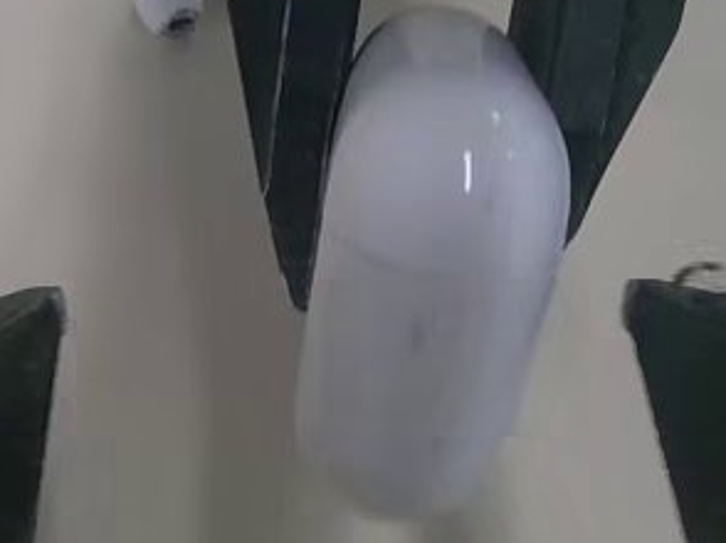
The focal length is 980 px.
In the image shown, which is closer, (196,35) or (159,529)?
(159,529)

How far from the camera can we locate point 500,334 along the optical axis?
83 mm

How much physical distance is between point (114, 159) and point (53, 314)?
107 mm

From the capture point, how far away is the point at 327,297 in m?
0.087

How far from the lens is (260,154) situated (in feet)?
0.343

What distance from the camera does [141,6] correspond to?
0.217 meters

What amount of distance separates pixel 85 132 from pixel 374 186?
5.28 inches

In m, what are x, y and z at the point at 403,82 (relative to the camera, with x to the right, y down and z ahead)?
(0.004, -0.017, 0.087)

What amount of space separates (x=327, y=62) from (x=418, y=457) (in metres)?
0.042

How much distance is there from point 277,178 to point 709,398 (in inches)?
1.87

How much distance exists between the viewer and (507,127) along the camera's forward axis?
3.08 inches

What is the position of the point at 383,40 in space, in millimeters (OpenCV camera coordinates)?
(2, -24, 101)

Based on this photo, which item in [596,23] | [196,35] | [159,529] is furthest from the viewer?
[196,35]

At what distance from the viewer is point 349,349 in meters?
0.086

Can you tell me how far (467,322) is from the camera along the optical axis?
8.2 cm

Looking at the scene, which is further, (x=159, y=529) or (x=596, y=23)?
(x=159, y=529)

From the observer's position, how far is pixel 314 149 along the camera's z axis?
0.342 ft

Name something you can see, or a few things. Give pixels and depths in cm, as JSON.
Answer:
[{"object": "earbud case", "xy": [430, 252], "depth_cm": 7.9}]
